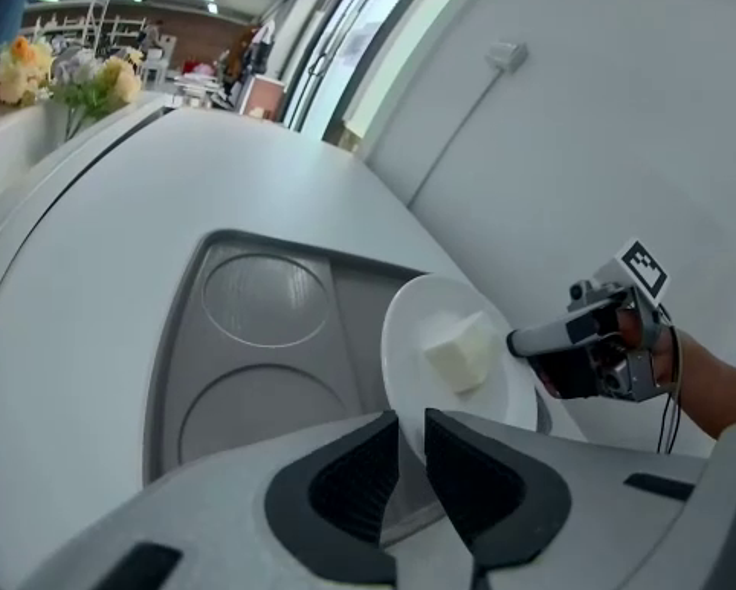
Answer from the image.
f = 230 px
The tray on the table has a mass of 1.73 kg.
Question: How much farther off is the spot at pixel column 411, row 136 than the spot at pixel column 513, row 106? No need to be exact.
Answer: 25 cm.

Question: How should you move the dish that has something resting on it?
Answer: Keep it level and move it slowly so the white block doesn't slide off.

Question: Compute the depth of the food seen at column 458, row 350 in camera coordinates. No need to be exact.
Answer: 14 cm.

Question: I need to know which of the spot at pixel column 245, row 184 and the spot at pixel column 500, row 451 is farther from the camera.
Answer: The spot at pixel column 245, row 184.

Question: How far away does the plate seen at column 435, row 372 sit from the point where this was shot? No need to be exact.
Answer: 14 cm.

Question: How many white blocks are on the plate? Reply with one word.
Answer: One

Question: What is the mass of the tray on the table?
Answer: 1.73 kg

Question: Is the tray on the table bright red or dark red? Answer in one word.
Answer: Grey

